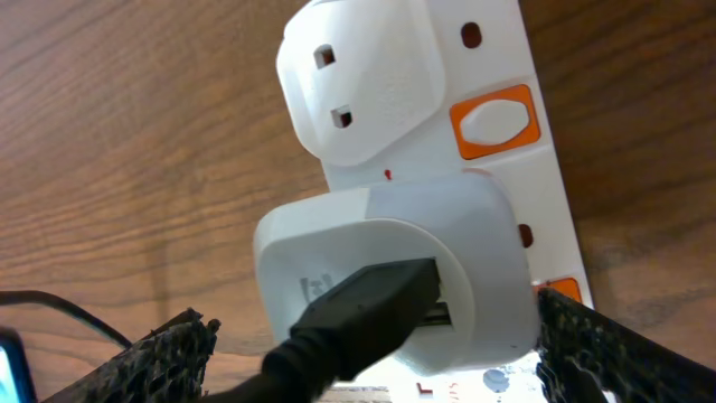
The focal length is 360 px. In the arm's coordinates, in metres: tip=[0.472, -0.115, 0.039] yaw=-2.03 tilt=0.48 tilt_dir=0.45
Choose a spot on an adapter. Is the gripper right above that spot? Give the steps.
Adapter: at (492, 263)
Spot straight below the gripper: (403, 273)
Gap right in the image ≈ 0.033 m
Gap up in the image ≈ 0.026 m
Image right, in the arm's axes = (cos(yaw), sin(yaw)) = (cos(-2.03), sin(-2.03)) = (-0.443, -0.896)
Image up, in the arm's axes = (-sin(yaw), cos(yaw)) = (0.896, -0.443)
Move = gap right × image right + gap up × image up = 0.033 × (-0.443, -0.896) + 0.026 × (0.896, -0.443) = (0.009, -0.041) m
Goal = tip + move = (0.472, -0.115) + (0.009, -0.041) = (0.481, -0.156) m
Length of the move = √(0.009² + (-0.041)²) = 0.042 m
Lined up (within 0.02 m)? 0.042 ≥ 0.02, so no
